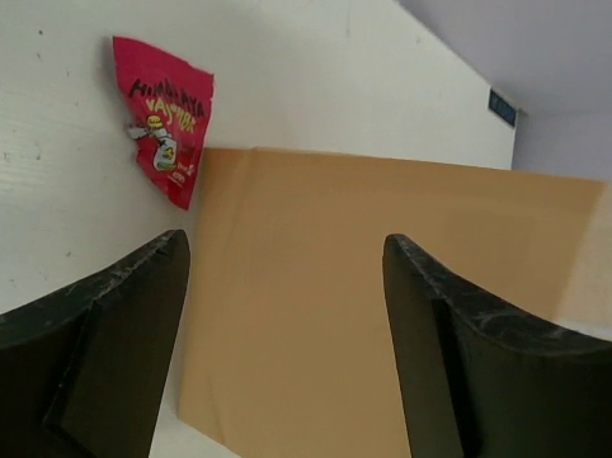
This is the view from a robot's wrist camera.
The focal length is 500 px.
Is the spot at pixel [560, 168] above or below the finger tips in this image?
above

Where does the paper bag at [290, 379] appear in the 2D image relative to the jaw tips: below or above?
below

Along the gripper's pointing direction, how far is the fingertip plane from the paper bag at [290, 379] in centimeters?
1.6 cm

